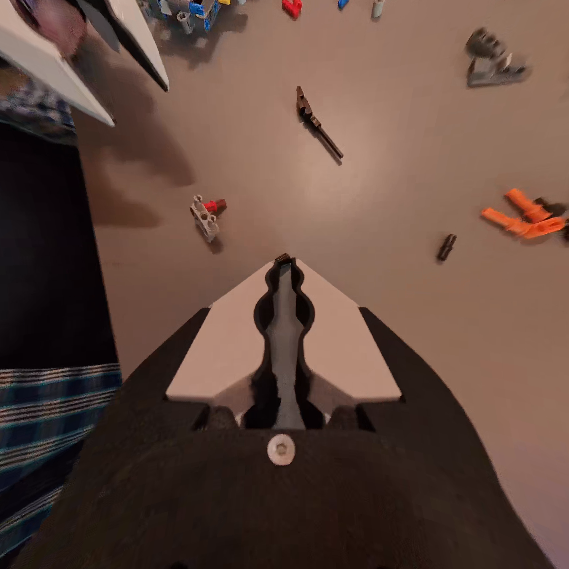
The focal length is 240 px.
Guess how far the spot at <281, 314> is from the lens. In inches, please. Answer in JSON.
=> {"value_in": 6}
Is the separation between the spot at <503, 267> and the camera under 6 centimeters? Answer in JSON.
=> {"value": false}
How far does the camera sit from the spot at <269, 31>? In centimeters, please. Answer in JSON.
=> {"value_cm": 18}
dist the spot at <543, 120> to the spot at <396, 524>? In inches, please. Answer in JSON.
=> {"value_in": 9}
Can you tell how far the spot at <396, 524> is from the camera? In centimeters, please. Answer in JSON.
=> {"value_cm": 4}
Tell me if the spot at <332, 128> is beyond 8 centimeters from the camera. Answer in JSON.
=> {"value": true}
